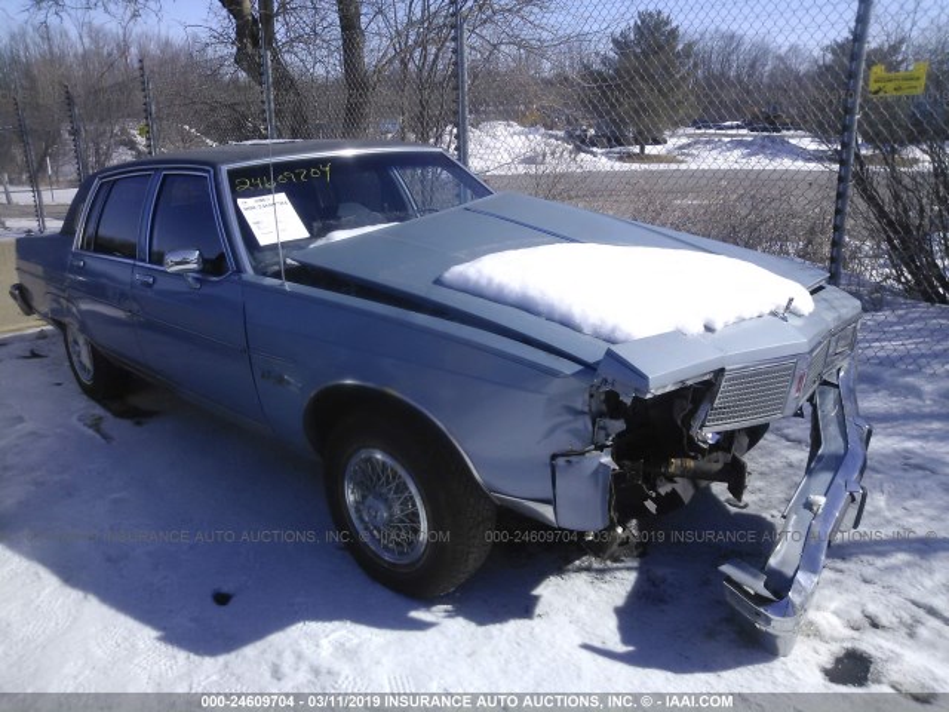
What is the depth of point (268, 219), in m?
3.682
